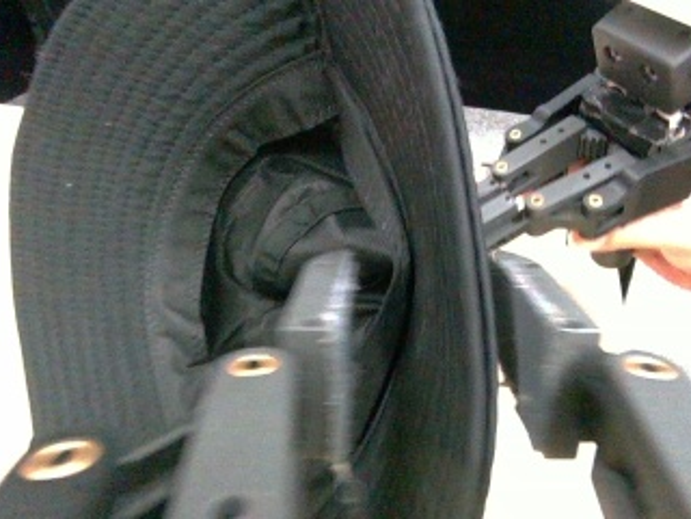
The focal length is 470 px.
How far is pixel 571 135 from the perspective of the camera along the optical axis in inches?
8.14

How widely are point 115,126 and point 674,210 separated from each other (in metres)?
0.24

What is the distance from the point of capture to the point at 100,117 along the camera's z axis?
18.7cm

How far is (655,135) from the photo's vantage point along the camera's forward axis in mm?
185

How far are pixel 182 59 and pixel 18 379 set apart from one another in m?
0.21

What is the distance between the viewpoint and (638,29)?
181 mm

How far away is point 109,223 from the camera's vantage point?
193 millimetres

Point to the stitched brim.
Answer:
(441, 217)

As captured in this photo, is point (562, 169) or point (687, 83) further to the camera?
point (562, 169)

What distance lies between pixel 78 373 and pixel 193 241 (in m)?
0.07

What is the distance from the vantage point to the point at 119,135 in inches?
7.47

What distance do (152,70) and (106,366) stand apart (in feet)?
0.38

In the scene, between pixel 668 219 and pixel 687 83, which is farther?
pixel 668 219

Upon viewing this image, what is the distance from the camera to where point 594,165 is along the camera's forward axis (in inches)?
7.68

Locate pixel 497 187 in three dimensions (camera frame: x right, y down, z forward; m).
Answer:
(0.069, -0.033, 0.207)

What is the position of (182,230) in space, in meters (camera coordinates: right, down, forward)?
(-0.067, -0.012, 0.201)

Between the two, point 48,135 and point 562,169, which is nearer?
point 48,135

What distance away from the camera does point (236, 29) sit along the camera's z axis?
173 mm
